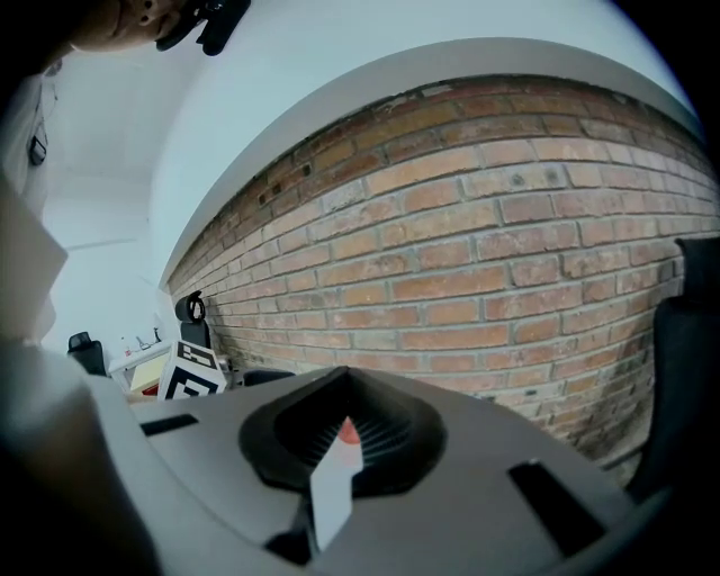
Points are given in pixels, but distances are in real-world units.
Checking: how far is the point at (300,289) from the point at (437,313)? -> around 347 mm
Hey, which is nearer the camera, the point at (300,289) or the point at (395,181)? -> the point at (395,181)
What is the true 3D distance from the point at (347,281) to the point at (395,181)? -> around 239 mm
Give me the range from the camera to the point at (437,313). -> around 323 mm
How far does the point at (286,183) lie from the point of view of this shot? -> around 408 mm
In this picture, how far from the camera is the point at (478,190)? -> around 250 mm
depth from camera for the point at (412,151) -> around 278 mm
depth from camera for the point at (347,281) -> around 392 mm
